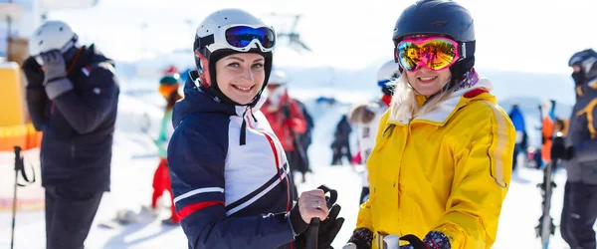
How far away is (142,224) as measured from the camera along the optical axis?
22.5 feet

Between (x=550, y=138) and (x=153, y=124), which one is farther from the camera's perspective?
(x=153, y=124)

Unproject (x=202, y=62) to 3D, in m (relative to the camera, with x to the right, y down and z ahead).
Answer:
(-0.38, -0.25, 2.20)

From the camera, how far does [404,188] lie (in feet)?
6.84

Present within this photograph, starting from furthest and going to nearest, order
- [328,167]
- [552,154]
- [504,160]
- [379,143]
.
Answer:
[328,167] → [552,154] → [379,143] → [504,160]

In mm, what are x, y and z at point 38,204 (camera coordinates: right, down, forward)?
(-3440, 1059, 7281)

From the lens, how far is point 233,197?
206 centimetres

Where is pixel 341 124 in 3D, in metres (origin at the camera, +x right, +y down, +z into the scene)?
(1.32, -0.02, 16.77)

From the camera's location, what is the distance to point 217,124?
6.55 ft

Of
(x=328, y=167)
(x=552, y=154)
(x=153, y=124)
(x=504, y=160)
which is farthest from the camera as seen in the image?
(x=153, y=124)

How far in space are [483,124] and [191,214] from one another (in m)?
1.04

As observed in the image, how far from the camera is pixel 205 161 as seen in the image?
6.26 ft

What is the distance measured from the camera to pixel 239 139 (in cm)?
203

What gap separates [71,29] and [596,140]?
13.2 ft

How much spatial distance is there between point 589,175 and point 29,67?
441cm

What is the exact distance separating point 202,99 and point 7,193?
672 centimetres

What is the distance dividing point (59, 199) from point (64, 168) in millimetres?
197

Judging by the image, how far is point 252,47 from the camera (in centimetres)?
213

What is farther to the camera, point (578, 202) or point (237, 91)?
point (578, 202)

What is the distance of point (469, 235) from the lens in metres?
1.75

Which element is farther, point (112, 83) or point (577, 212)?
point (577, 212)

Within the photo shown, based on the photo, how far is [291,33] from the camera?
30.7 meters

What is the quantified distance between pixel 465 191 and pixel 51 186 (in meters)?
2.71
